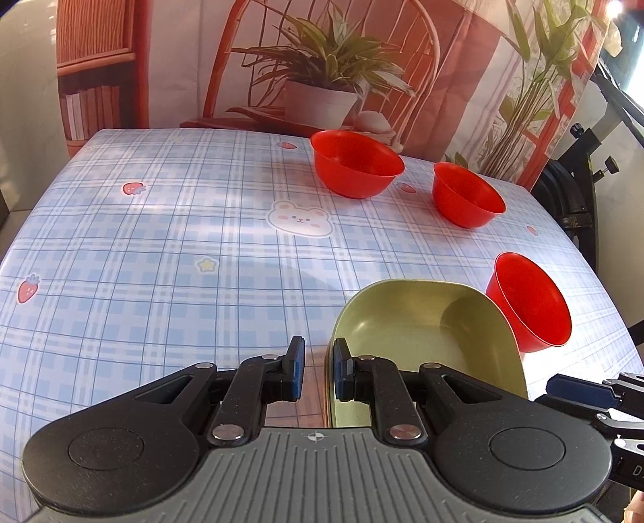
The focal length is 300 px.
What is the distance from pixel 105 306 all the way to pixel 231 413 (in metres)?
0.188

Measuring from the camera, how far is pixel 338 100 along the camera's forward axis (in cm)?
50.7

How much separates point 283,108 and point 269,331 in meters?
0.454

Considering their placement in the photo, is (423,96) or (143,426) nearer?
(143,426)

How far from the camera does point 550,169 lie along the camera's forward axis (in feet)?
2.449

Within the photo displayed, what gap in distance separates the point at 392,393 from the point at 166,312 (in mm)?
182

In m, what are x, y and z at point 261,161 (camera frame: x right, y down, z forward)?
(-0.071, -0.143, 0.368)

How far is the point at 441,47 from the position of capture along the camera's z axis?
42.8cm

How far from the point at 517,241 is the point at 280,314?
0.397m

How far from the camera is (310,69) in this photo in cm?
44.8

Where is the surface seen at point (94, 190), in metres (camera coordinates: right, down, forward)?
(-0.255, -0.094, 0.269)

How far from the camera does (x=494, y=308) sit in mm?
186

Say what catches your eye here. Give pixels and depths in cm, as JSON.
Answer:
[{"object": "table", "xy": [161, 250], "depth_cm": 23.9}]

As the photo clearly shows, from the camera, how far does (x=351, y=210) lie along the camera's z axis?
33.9cm

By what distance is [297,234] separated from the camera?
29.1 cm

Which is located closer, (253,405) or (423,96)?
(253,405)

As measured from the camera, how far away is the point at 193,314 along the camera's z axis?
0.209m

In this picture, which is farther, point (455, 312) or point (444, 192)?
point (444, 192)
